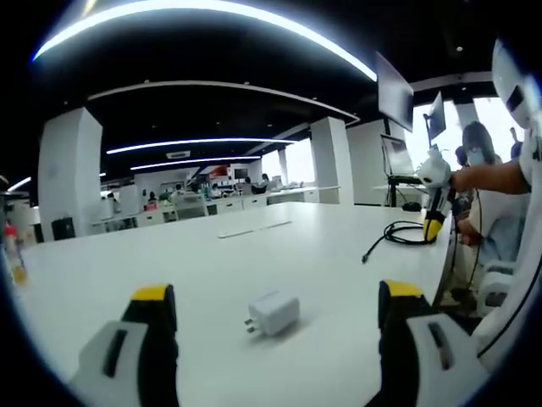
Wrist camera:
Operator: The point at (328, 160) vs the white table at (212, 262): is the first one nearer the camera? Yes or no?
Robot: No
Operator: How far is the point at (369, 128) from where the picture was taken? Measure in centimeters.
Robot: About 457.7 cm.
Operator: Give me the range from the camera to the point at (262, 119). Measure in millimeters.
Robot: Roughly 4328 mm.
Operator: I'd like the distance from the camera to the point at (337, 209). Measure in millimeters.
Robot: Roughly 883 mm.
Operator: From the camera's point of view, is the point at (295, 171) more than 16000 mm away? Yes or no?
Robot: No
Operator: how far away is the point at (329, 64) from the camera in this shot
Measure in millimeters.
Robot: That's 2222 mm.
